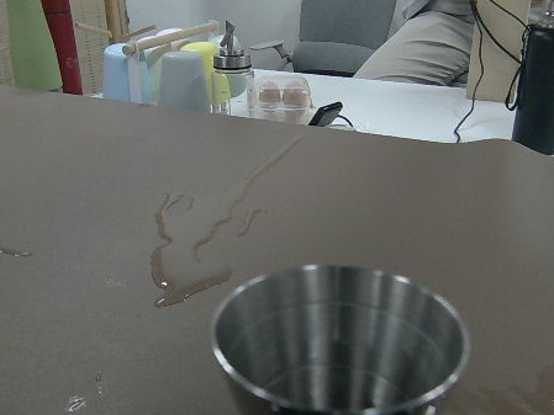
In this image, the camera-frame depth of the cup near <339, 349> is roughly 239 mm.
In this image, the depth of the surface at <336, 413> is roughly 176 mm.
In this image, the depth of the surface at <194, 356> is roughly 317 mm.
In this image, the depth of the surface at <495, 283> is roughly 378 mm.
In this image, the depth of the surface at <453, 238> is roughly 434 mm.
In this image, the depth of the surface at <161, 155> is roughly 597 mm.
